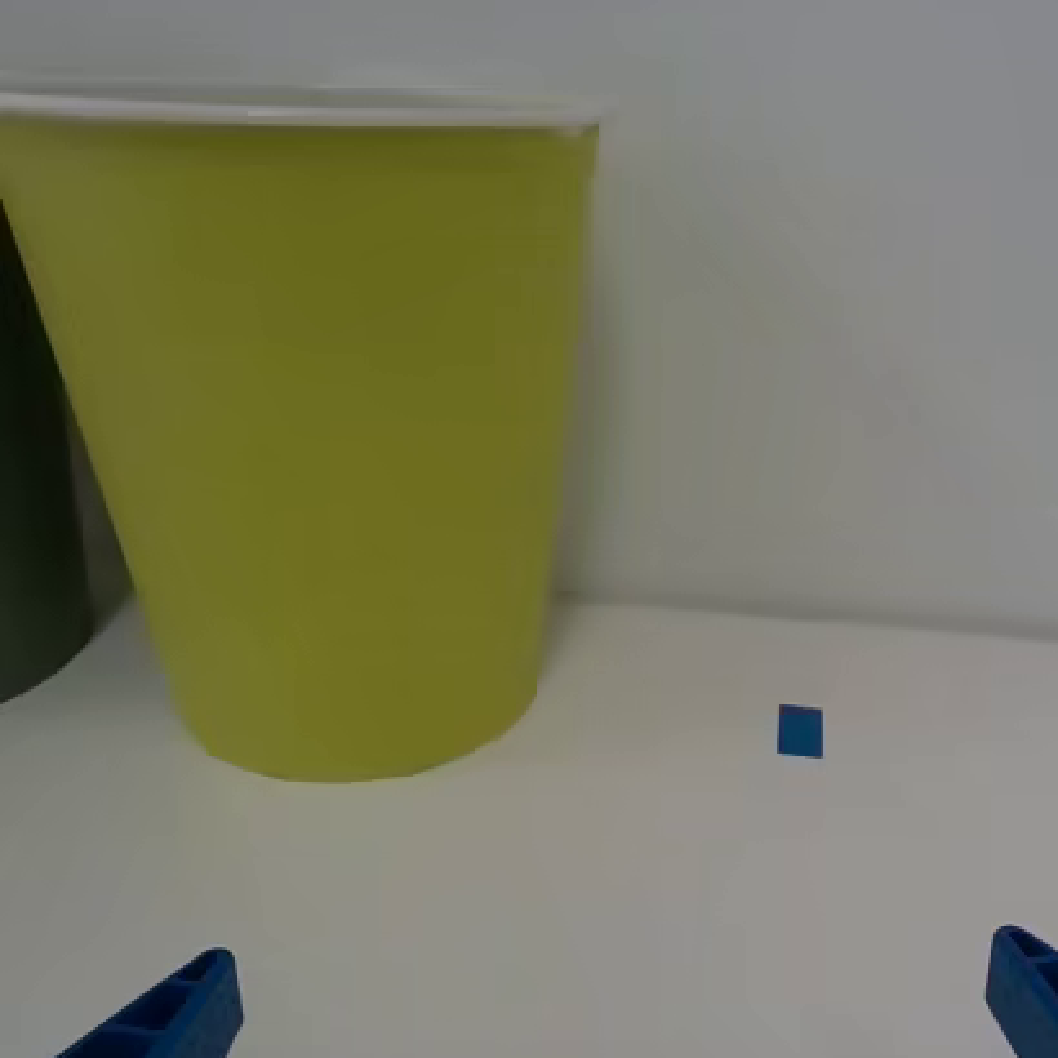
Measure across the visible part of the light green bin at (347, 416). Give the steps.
Actual size: about 28.3 cm
Opposite edges: (282, 777), (300, 90)
Size in the image = sqrt((300 - 282)^2 + (777 - 90)^2) = 687 px
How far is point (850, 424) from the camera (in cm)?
46.8
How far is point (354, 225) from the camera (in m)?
0.27
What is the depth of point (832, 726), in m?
0.44
